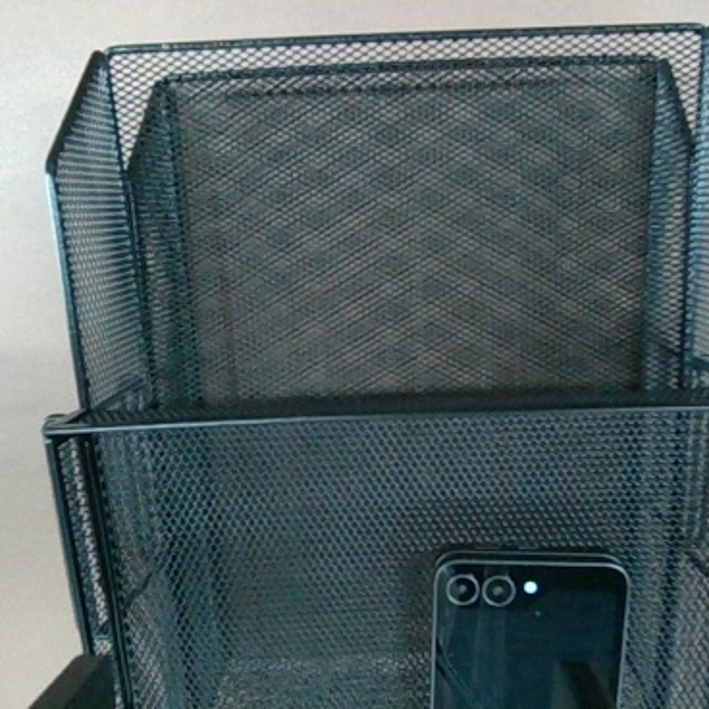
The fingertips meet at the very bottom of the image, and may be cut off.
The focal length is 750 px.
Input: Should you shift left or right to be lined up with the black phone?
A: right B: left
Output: A
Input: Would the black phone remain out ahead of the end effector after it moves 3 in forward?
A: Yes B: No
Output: A
